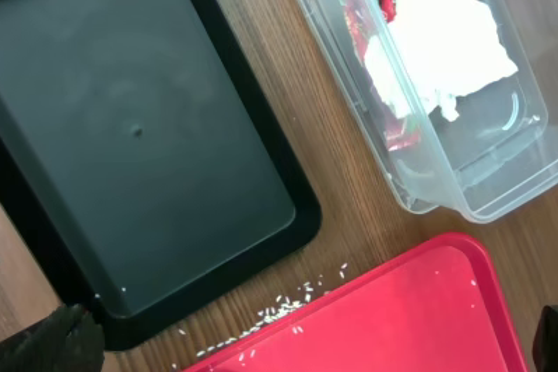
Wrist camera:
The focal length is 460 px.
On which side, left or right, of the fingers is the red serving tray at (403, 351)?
right
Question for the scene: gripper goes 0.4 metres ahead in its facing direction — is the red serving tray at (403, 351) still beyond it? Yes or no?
no
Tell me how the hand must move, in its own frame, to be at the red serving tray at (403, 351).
0.079 metres to the right; 0.263 metres down; 0.230 metres forward
